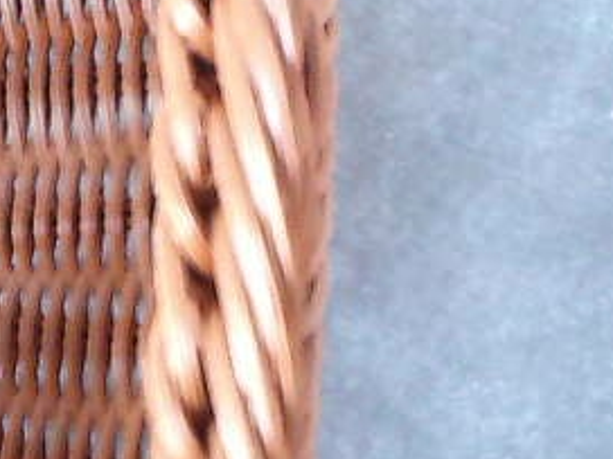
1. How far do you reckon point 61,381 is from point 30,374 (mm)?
8 millimeters
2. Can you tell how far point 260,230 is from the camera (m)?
0.097 meters
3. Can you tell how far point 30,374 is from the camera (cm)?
20.9 centimeters
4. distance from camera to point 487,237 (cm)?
23.9 centimeters
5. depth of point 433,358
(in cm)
23.8 centimeters
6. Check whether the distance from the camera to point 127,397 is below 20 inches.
Yes
